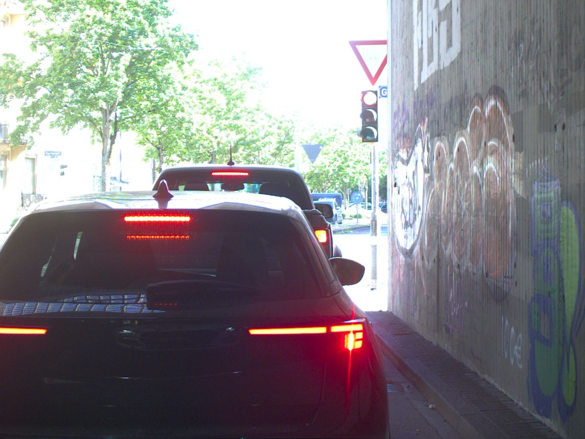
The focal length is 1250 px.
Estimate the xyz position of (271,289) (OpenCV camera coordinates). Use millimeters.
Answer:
(-79, 256, 4613)

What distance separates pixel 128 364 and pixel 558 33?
4.33m

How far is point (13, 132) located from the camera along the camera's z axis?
202ft

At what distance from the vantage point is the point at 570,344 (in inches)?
290

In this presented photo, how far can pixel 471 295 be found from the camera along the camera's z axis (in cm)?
1077

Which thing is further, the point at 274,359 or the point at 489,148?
the point at 489,148

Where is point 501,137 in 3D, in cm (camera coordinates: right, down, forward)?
(157, -61, 942)

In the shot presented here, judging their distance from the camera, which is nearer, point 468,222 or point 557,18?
point 557,18

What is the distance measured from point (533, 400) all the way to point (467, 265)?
268 centimetres

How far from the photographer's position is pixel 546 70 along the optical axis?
8008 millimetres

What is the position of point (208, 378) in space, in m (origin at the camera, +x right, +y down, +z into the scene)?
(-0.29, 0.53, 4.24)

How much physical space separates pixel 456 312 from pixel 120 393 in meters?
7.54

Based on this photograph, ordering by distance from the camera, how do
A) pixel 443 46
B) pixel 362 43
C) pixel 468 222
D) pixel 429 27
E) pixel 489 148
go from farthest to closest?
pixel 362 43 > pixel 429 27 > pixel 443 46 > pixel 468 222 > pixel 489 148

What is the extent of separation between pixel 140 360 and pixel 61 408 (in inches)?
12.3

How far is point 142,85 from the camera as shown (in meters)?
56.6

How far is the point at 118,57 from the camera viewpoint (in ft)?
186

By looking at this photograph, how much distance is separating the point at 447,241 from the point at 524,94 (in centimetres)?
354

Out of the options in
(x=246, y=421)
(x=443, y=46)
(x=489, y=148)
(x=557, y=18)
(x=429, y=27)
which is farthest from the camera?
(x=429, y=27)

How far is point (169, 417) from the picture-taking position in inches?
170

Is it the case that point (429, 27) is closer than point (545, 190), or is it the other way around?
point (545, 190)

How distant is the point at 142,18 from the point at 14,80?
650cm

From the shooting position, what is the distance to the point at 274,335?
4368 mm

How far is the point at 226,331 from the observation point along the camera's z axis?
14.3 feet
